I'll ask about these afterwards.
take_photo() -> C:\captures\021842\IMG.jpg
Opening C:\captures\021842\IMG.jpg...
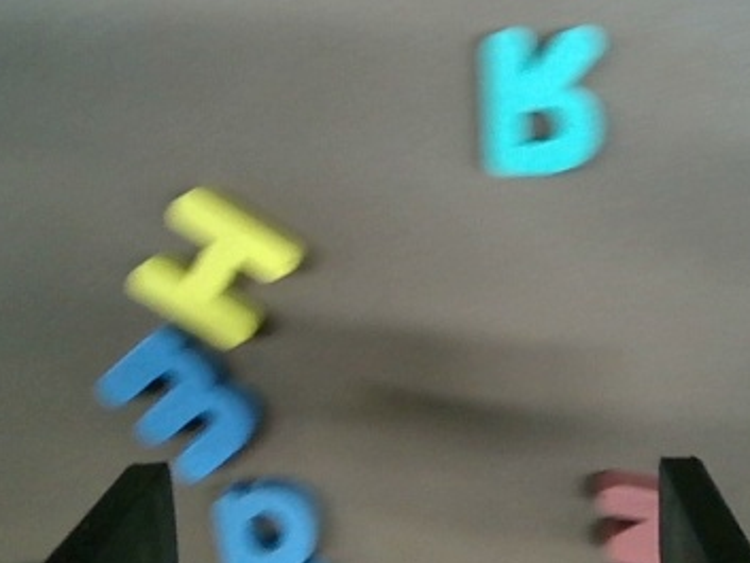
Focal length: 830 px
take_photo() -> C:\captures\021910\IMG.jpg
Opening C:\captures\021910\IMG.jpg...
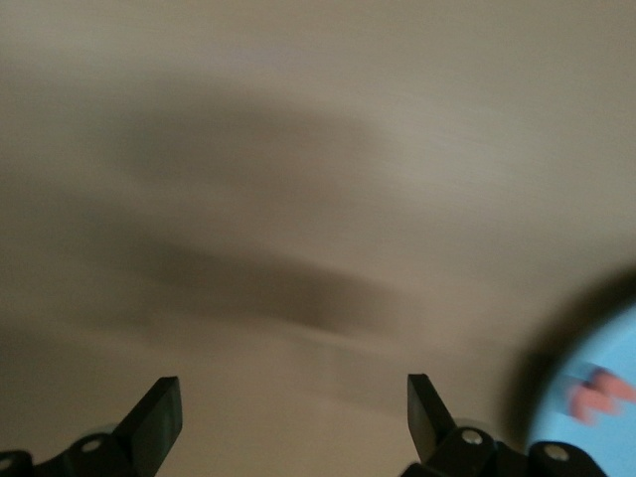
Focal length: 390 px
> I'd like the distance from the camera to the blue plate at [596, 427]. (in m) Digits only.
0.221
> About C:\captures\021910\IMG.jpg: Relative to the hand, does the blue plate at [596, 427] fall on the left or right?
right
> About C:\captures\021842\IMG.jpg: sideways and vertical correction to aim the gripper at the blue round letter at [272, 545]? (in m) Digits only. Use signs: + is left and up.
[0.041, -0.044]
